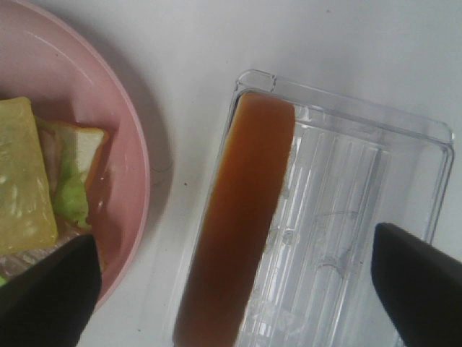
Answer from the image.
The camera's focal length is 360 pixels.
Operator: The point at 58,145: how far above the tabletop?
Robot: Approx. 33 mm.
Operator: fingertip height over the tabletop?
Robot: Approx. 132 mm.
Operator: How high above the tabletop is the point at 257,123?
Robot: Approx. 124 mm.
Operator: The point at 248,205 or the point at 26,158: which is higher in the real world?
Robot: The point at 248,205.
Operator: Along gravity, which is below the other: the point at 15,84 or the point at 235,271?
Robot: The point at 15,84.
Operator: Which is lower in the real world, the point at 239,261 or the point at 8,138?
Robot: The point at 8,138.
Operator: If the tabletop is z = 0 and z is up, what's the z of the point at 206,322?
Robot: Approx. 136 mm.
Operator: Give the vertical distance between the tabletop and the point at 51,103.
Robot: Approx. 0 mm.
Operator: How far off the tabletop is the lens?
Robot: Approx. 248 mm.
